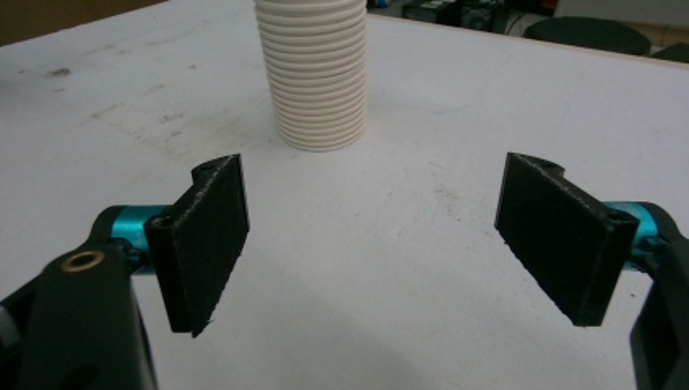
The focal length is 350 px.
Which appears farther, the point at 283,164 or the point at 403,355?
the point at 283,164

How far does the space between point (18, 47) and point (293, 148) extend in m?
0.487

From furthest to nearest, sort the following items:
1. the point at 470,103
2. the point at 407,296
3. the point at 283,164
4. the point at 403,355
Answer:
the point at 470,103, the point at 283,164, the point at 407,296, the point at 403,355

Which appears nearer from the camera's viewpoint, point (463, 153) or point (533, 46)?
point (463, 153)

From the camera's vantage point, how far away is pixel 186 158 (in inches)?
10.50

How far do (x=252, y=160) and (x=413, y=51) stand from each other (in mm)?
245

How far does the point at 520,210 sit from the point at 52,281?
4.28 inches

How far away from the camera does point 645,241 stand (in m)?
0.075

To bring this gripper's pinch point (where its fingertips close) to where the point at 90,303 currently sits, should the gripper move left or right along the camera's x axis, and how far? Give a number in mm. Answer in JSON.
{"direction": "left", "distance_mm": 49}

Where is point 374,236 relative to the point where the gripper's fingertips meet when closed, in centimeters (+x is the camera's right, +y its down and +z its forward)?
(0.8, 1.7, 8.9)

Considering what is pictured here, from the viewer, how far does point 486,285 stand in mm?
174

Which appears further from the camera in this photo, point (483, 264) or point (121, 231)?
point (483, 264)

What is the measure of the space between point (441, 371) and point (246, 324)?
8.9cm

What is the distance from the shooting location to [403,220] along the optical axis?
8.23 inches

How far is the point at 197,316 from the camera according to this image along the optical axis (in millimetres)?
77

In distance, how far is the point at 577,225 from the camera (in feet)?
0.261

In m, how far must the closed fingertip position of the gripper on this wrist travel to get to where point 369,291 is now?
0.075

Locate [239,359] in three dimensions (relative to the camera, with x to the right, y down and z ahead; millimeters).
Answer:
(-46, 72, 153)

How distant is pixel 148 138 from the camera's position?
0.953ft

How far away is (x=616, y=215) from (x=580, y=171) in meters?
0.187

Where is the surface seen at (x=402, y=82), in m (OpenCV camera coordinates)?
(0.057, -0.110, 0.344)

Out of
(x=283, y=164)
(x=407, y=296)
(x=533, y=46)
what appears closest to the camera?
(x=407, y=296)

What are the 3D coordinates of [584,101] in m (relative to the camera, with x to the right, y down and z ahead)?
(0.205, -0.079, 0.299)

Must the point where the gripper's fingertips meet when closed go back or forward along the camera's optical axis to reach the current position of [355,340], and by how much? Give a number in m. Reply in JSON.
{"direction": "forward", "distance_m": 0.045}

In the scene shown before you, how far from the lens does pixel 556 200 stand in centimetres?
8.7

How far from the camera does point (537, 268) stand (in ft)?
0.311

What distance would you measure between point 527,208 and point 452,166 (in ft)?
0.489
